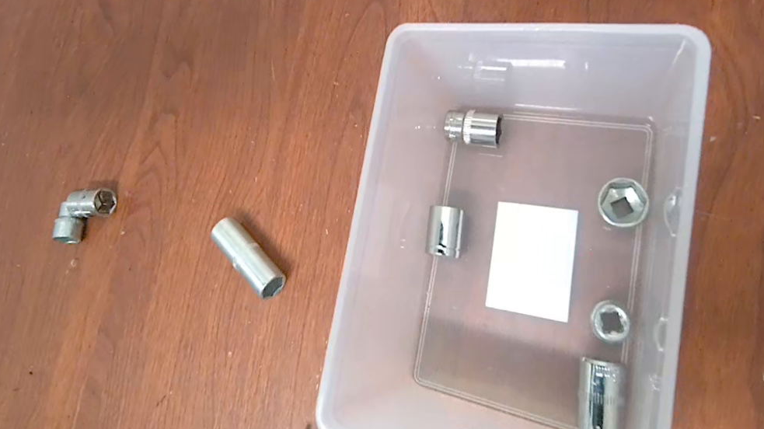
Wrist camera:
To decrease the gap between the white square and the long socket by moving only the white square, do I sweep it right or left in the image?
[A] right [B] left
B

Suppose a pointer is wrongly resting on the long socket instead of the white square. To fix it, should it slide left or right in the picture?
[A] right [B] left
A

